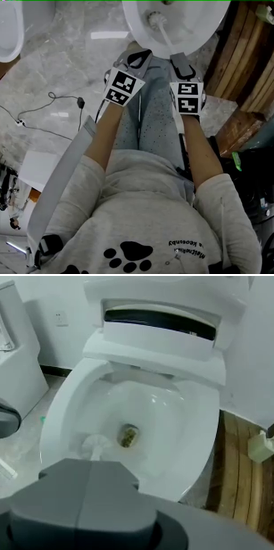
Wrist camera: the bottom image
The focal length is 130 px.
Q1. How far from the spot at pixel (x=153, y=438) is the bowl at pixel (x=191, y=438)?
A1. 17.3 cm

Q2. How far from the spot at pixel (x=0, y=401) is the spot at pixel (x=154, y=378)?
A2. 41.0 cm

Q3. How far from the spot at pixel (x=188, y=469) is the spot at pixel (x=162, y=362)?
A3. 25.4 cm

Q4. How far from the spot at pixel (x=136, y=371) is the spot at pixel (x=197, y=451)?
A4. 29.2 cm

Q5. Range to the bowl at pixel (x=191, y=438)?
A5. 29.3 cm

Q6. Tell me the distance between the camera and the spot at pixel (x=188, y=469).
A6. 23.9 cm

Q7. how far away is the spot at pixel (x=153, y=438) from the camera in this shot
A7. 45.2 cm

